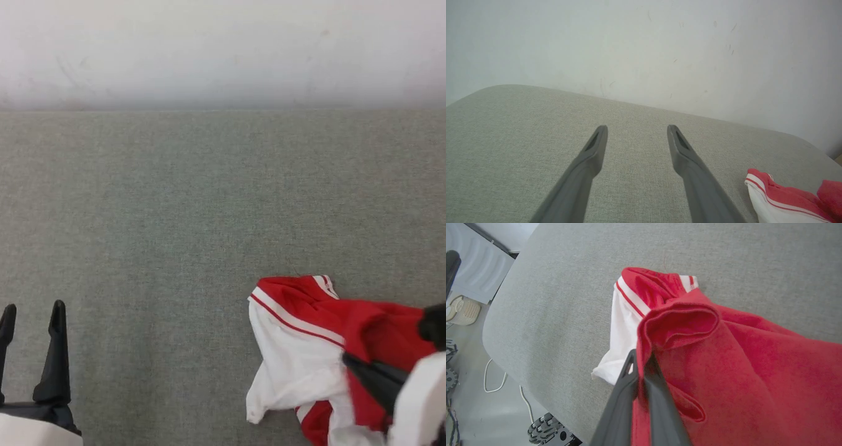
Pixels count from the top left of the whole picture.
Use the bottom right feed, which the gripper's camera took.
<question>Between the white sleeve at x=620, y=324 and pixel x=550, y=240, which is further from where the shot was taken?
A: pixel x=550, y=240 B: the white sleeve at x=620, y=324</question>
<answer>A</answer>
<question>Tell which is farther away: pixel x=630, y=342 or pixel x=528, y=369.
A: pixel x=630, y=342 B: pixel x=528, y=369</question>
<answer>B</answer>
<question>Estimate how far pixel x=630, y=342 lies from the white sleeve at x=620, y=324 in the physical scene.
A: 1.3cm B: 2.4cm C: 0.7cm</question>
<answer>B</answer>
